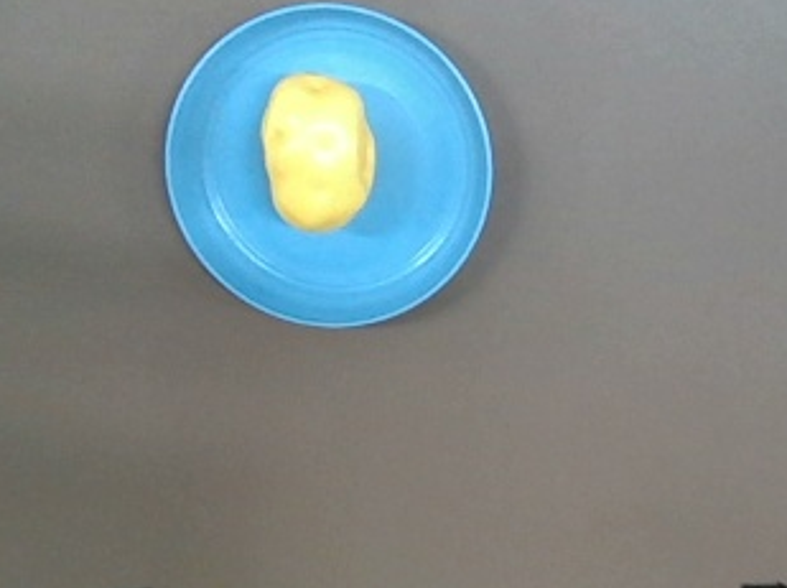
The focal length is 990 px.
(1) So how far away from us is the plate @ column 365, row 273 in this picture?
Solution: Approx. 62.2 cm
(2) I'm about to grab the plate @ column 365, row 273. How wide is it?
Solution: Approx. 19.6 cm
